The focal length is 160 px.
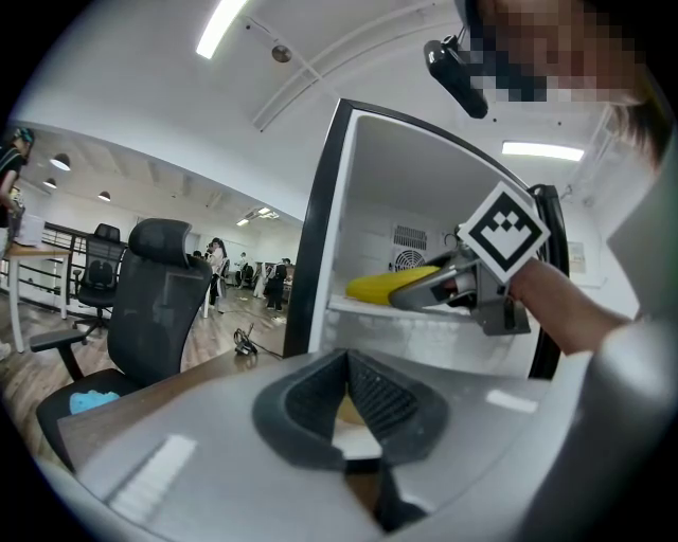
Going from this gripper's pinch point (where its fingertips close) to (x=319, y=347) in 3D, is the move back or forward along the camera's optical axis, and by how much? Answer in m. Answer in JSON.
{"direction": "forward", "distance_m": 0.020}

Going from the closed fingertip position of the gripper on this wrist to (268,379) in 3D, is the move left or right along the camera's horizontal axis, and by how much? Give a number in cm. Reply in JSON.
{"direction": "left", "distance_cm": 4.3}

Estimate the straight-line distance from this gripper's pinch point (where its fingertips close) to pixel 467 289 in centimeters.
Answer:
14.3

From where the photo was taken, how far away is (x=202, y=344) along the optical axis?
1482 mm

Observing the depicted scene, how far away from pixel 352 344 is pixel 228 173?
287.7 cm

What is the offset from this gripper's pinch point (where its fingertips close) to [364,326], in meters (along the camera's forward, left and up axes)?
(0.229, -0.044, -0.074)

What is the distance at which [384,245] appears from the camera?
36.0 centimetres

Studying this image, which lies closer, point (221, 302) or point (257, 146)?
point (257, 146)

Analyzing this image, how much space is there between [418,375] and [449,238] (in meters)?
0.424

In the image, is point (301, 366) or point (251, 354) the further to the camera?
point (251, 354)

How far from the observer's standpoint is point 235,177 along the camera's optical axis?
6.645ft

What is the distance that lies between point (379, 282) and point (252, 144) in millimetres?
3287

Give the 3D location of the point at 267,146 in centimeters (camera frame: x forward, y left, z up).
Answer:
(233.7, 134.7, 224.0)

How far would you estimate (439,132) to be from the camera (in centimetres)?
16.4

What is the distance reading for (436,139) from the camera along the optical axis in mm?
164

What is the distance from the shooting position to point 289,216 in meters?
2.940

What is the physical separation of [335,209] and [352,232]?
21.9cm

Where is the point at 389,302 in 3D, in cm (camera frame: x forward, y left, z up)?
(21.6, -6.7, -4.7)

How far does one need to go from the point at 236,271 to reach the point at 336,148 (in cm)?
473.5

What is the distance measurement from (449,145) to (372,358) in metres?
0.278

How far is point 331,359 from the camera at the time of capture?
92 mm

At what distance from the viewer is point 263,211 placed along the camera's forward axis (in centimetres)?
387.3

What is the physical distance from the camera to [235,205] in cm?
384.0

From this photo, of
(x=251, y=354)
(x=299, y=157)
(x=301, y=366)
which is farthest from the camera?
(x=299, y=157)

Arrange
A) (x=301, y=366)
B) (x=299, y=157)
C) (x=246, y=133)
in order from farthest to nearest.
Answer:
1. (x=299, y=157)
2. (x=246, y=133)
3. (x=301, y=366)

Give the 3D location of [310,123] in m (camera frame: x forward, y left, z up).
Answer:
(2.067, 0.503, 2.412)

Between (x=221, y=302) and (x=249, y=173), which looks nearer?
(x=249, y=173)
